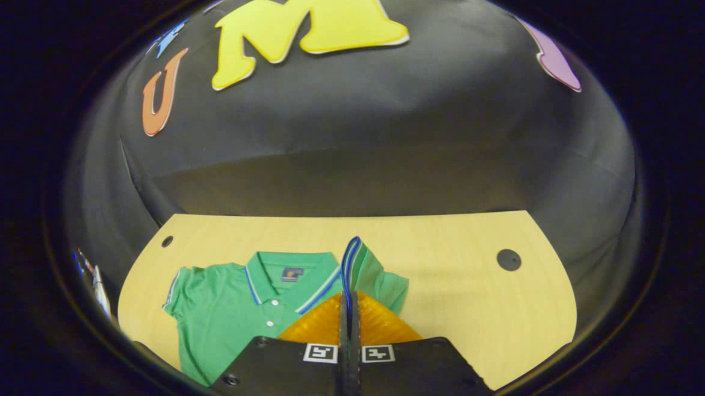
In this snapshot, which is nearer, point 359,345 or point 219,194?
point 359,345

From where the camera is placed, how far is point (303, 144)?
281mm

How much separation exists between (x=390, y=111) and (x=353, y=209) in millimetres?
225

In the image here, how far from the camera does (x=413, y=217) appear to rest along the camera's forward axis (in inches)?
15.16

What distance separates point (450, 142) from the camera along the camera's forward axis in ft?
0.817

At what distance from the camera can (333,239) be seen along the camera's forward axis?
35.5cm

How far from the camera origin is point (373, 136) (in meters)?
0.261

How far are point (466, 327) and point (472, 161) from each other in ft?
0.927

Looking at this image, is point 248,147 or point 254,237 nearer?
point 248,147

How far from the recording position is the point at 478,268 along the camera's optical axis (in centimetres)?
24.5

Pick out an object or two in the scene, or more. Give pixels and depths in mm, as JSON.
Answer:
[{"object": "table", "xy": [465, 300], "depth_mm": 202}, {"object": "shirt", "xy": [230, 312], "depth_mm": 202}]

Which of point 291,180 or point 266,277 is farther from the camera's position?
point 291,180

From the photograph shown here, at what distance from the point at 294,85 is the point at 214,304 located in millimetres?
406

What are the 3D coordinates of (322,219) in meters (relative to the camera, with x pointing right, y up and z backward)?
(-0.065, -0.053, -0.411)

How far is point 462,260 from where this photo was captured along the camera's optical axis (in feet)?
0.881

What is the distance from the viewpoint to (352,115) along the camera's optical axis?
9.54 inches

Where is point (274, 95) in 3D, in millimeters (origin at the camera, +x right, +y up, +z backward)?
(-117, 178, -236)

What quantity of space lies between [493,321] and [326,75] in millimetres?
447
